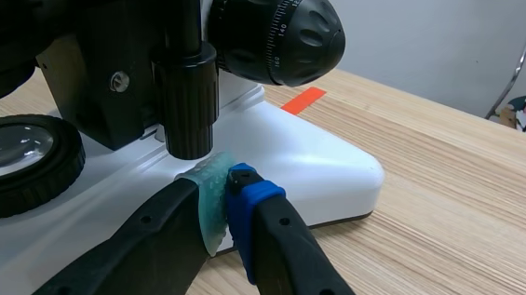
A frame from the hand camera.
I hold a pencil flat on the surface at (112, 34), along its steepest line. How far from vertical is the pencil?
about 15 degrees
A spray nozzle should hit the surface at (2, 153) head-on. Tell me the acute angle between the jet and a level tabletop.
about 88 degrees
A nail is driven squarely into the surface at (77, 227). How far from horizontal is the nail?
about 40 degrees
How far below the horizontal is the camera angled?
about 36 degrees
